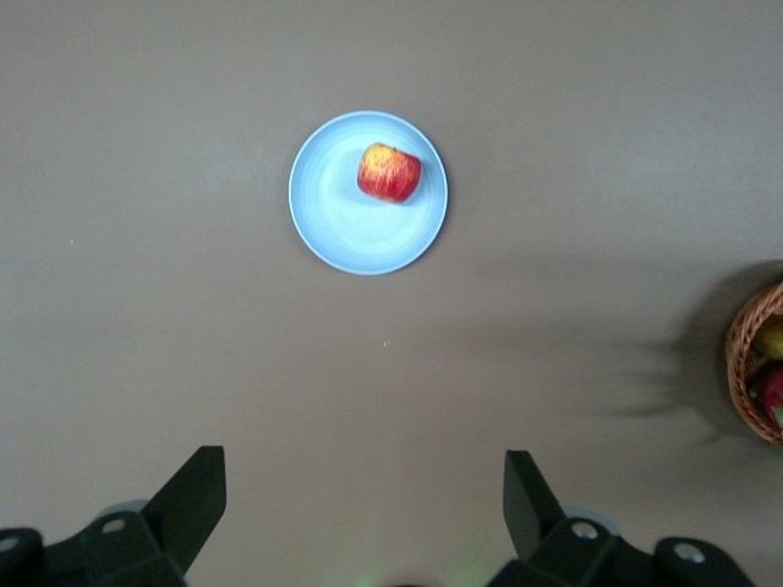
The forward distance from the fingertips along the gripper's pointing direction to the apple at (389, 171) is 15.4 inches.
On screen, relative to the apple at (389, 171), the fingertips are lower.
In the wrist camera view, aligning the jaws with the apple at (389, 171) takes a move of 0.1 inches to the right and 6.8 inches up.
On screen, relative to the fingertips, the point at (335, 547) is lower.
